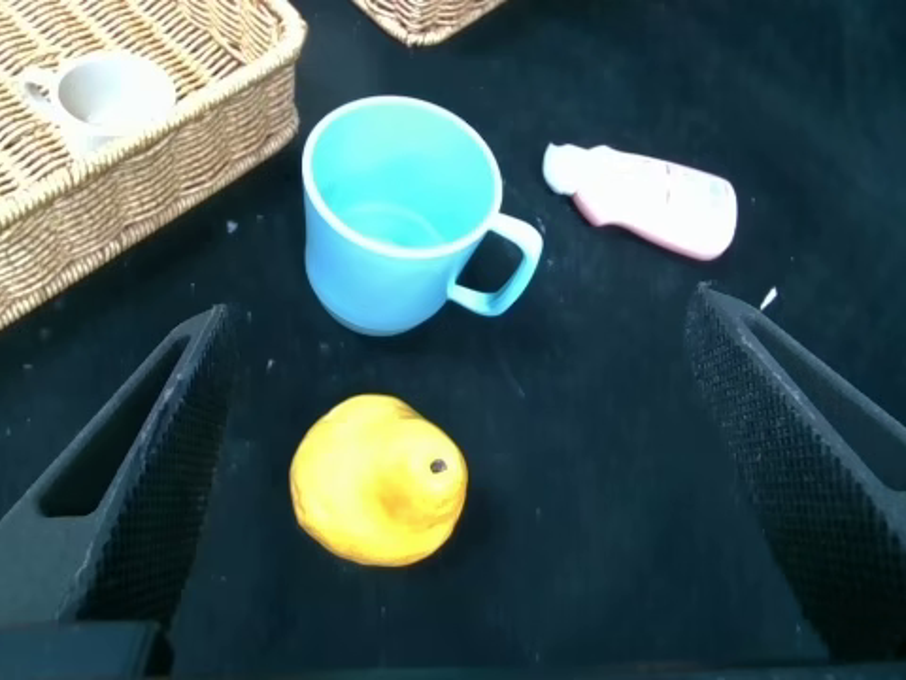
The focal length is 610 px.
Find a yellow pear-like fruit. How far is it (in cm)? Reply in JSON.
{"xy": [378, 473], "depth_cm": 22.1}
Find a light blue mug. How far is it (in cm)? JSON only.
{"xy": [399, 169], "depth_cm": 28.9}
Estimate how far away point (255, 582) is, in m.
0.258
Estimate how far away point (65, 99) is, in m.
0.282
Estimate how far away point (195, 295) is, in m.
0.305
